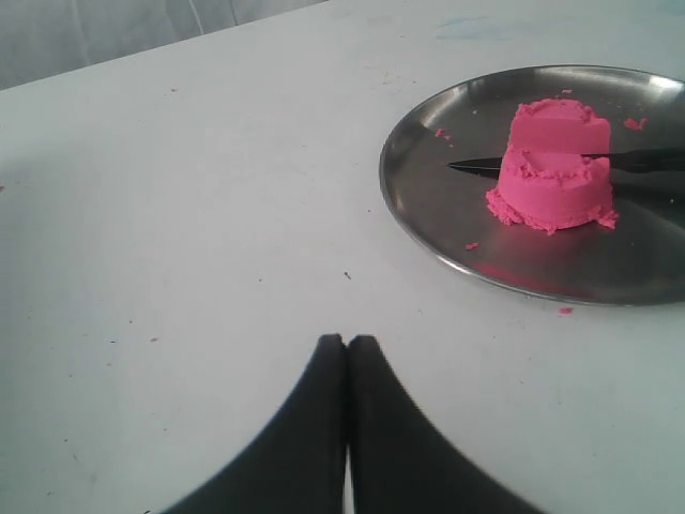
(1) Could you figure out which of pixel (499, 492) and pixel (608, 367) is farther away?
[1] pixel (499, 492)
[2] pixel (608, 367)
Solution: [2] pixel (608, 367)
(2) Is it more than 590 mm from the camera to pixel (163, 475)?
[1] No
[2] Yes
Solution: [1] No
(3) Which one is deeper in the image, pixel (399, 311) or pixel (202, 223)?
[1] pixel (202, 223)
[2] pixel (399, 311)
Solution: [1] pixel (202, 223)
(4) What's the z-distance of pixel (163, 120) from the camera?
[1] 971 mm
[2] 285 mm
[3] 526 mm
[4] 1793 mm
Solution: [3] 526 mm
